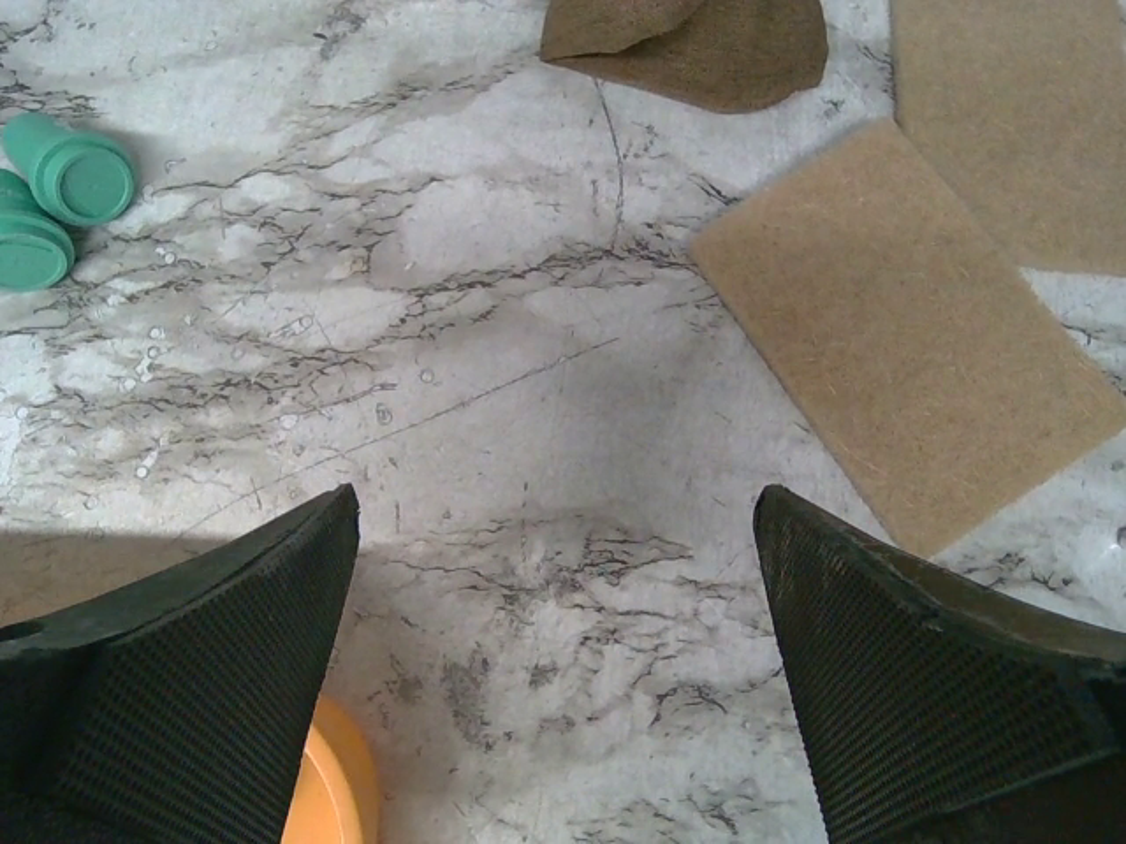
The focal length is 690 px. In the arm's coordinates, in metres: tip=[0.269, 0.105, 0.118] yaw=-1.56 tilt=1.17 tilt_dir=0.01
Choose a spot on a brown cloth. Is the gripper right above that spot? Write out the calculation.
Brown cloth: at (729, 57)
Spot straight below the gripper: (553, 560)
Offset right in the picture ≈ 0.070 m
Offset up in the picture ≈ 0.194 m
Picture right, in the arm's axes = (cos(yaw), sin(yaw)) = (cos(-1.56), sin(-1.56)) = (0.011, -1.000)
Picture up, in the arm's axes = (-sin(yaw), cos(yaw)) = (1.000, 0.011)
Move = offset right × picture right + offset up × picture up = 0.070 × (0.011, -1.000) + 0.194 × (1.000, 0.011) = (0.195, -0.068) m
New position = tip + move = (0.269, 0.105) + (0.195, -0.068) = (0.464, 0.037) m
Length of the move = √(0.195² + (-0.068)²) = 0.207 m
Lined up (within 0.02 m)? 0.207 ≥ 0.02, so no
